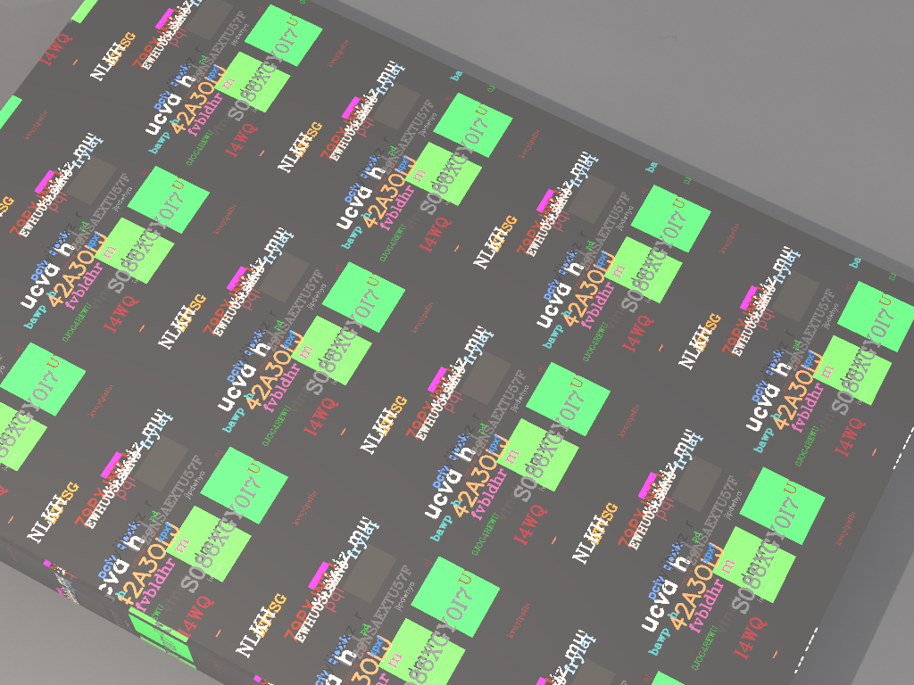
How far does the point at (551, 574) sit from the point at (143, 462), in centimetres? Roughly 10.2cm in a straight line.
How far into the scene is the point at (621, 550), counting from the camera, in centimetres? Somewhere near 46.6cm.
Camera-to-point at (551, 574) range, in centimetres? It's 46.4cm away.
Report the depth value at the point at (890, 609). Give it in centimetres. The point at (890, 609) sits about 48.6cm away.
distance camera the point at (286, 198)
Give it in centimetres. Approximately 50.6cm.
